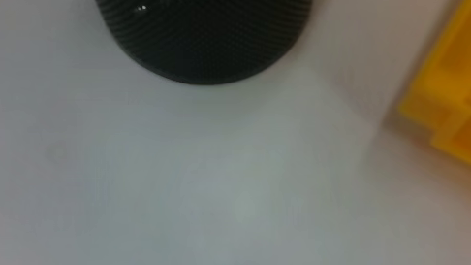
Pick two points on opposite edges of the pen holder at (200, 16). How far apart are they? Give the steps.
Actual size ≈ 6.8 cm
Opposite edges: (105, 21), (306, 21)
Apparent size = 306 − 105 = 201 px
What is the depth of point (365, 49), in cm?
21.5
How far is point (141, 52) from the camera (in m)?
0.198
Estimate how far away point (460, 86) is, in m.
0.149
